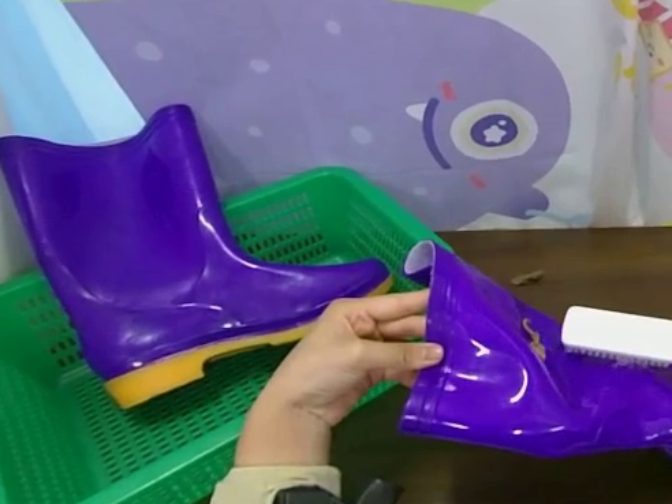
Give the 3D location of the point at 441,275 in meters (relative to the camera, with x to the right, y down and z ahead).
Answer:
(0.069, 0.018, 0.464)

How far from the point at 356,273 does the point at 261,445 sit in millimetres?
232

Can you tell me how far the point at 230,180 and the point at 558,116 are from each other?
357 mm

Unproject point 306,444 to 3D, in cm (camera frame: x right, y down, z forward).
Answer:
(-1.4, 13.0, 46.1)

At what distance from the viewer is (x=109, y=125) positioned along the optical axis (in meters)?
0.723

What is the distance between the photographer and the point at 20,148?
2.203 ft

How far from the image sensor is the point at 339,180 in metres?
0.694

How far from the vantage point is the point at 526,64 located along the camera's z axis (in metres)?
0.579

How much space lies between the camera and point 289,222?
732mm

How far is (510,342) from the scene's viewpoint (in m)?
0.442

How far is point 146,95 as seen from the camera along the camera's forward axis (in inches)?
27.80

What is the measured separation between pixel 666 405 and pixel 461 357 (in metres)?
0.145

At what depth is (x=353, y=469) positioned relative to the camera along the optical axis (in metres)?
0.576

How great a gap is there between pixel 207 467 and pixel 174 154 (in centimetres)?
30.5

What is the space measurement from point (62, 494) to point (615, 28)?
1.833 ft

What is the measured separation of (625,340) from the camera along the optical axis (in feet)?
1.490

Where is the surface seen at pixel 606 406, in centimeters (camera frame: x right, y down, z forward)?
(17.2, 11.5, 43.2)
